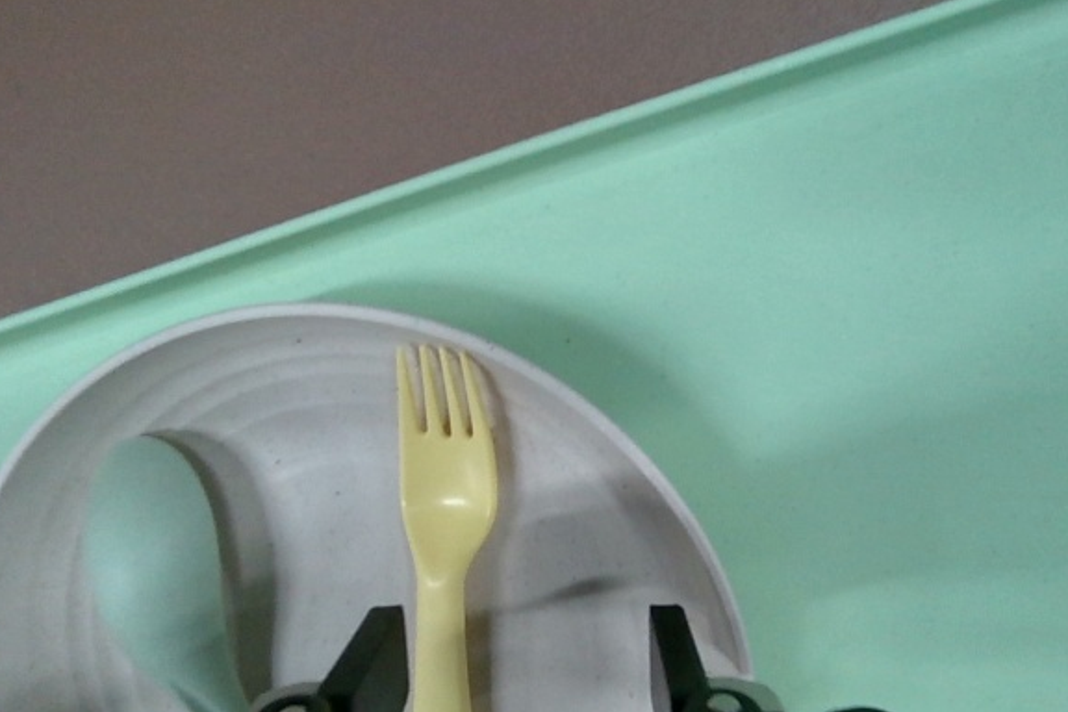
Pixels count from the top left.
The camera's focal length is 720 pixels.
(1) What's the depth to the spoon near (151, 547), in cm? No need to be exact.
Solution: 17
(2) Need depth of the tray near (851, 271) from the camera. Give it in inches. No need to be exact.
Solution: 7
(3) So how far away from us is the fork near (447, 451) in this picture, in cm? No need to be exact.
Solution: 17
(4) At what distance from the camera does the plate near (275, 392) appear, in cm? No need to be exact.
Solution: 18
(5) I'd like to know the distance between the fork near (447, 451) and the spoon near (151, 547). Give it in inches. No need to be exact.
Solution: 3
